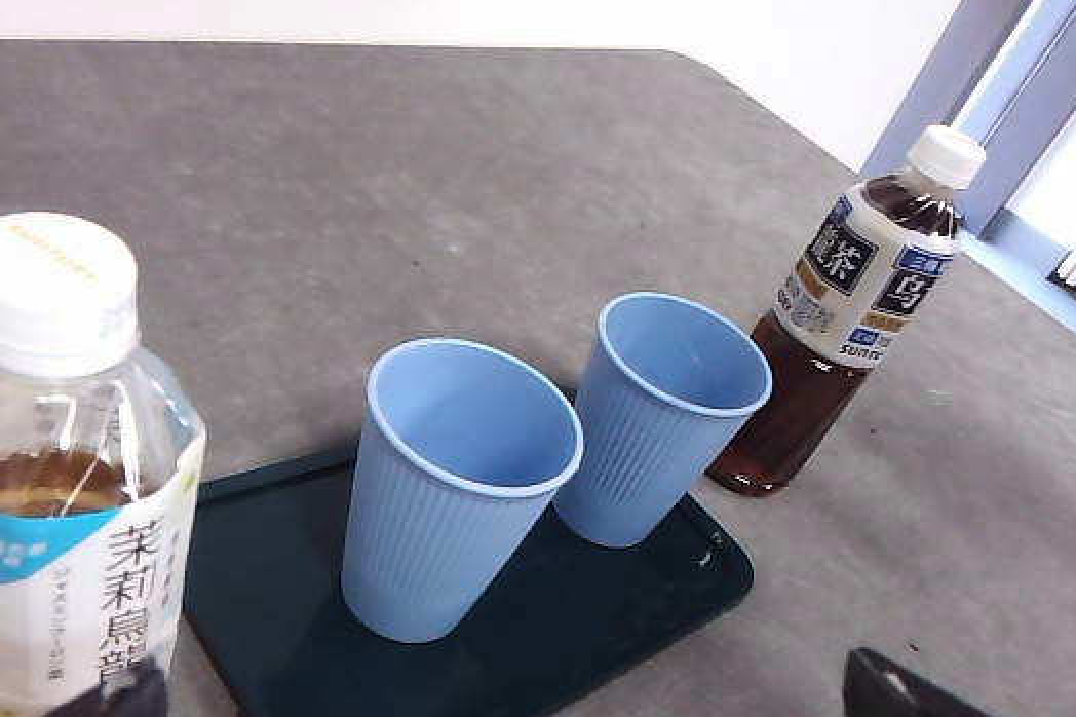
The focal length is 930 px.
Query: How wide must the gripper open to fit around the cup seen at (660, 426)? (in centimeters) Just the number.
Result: 7.0
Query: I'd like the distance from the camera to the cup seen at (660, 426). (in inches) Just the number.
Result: 15.9
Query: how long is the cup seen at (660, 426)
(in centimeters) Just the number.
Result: 12.2
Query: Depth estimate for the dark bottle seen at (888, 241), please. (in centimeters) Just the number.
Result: 42.0
